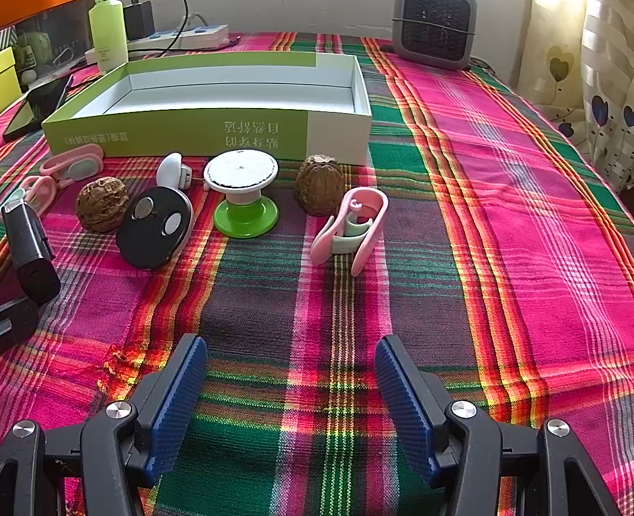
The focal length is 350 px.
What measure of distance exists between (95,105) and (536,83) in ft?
2.517

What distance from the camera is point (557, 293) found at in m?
0.149

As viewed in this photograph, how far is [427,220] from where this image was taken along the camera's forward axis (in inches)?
7.17

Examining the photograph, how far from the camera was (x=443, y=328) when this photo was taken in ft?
0.446

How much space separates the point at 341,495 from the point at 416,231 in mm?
130

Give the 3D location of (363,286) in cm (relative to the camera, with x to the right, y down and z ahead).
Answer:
(2.0, 1.2, 14.9)

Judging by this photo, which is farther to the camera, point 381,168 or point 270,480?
point 381,168

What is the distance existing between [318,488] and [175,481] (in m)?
0.046

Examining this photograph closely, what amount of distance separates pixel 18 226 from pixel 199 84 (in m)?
0.243

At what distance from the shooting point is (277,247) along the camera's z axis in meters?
0.162

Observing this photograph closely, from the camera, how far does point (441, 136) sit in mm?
249

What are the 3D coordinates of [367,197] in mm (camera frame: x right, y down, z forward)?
(25, -30, 169)

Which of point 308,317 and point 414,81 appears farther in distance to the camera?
point 414,81

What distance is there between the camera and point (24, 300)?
11.0 cm

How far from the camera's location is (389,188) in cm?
19.8

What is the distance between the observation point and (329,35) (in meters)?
0.517

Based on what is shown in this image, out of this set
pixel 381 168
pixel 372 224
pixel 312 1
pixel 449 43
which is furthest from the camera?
pixel 312 1

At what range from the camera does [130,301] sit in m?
0.133

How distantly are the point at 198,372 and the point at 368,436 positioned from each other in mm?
61

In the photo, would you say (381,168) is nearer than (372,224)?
No

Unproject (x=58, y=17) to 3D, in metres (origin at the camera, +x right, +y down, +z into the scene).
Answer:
(-0.487, -0.474, 0.399)

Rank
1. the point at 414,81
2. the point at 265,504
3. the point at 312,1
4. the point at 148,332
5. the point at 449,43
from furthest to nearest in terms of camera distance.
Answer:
the point at 312,1, the point at 449,43, the point at 414,81, the point at 148,332, the point at 265,504

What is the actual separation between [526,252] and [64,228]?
0.877ft
